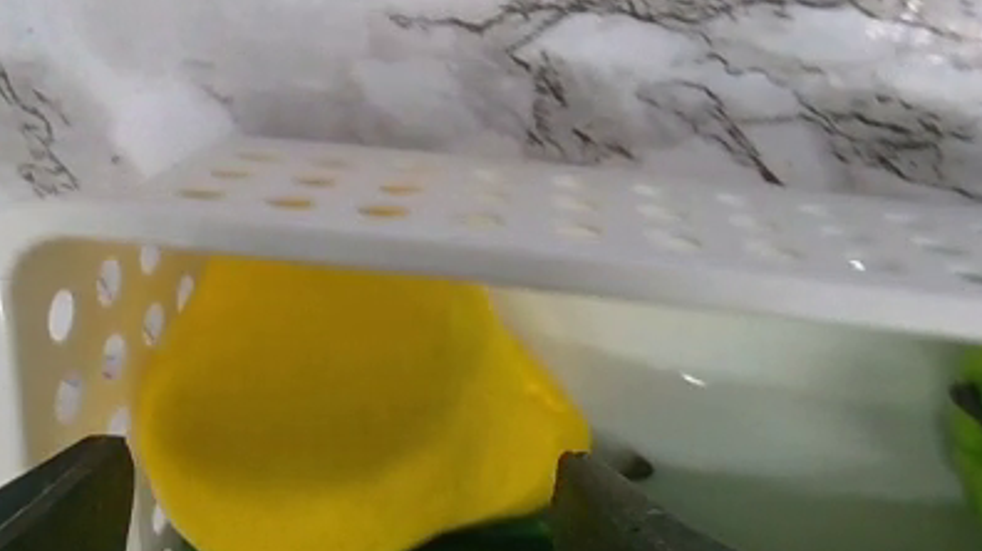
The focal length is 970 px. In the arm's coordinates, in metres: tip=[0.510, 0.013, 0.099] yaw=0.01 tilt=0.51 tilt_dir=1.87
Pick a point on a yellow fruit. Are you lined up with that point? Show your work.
Yellow fruit: pixel (333, 415)
Going straight down, the gripper lands at: (360, 409)
Offset right in the image ≈ -0.005 m
Offset up in the image ≈ -0.001 m
Image right, in the arm's axes = (cos(yaw), sin(yaw)) = (cos(0.01), sin(0.01)) = (1.000, 0.010)
Image up, in the arm's axes = (-sin(yaw), cos(yaw)) = (-0.010, 1.000)
Move = offset right × image right + offset up × image up = -0.005 × (1.000, 0.010) + (-0.001) × (-0.010, 1.000) = (-0.005, -0.001) m
Goal = tip + move = (0.510, 0.013) + (-0.005, -0.001) = (0.505, 0.012) m
Length of the move = √((-0.005)² + (-0.001)²) = 0.005 m
Lined up (within 0.02 m)? 0.005 < 0.02, so yes
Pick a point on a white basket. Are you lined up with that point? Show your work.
White basket: pixel (68, 289)
Going straight down, the gripper lands at: (360, 409)
Offset right in the image ≈ -0.043 m
Offset up in the image ≈ 0.025 m
Image right, in the arm's axes = (cos(yaw), sin(yaw)) = (cos(0.01), sin(0.01)) = (1.000, 0.010)
Image up, in the arm's axes = (-sin(yaw), cos(yaw)) = (-0.010, 1.000)
Move = offset right × image right + offset up × image up = -0.043 × (1.000, 0.010) + 0.025 × (-0.010, 1.000) = (-0.043, 0.025) m
Goal = tip + move = (0.510, 0.013) + (-0.043, 0.025) = (0.467, 0.038) m
Length of the move = √((-0.043)² + 0.025²) = 0.050 m
Lined up (within 0.02 m)? 0.050 ≥ 0.02, so no
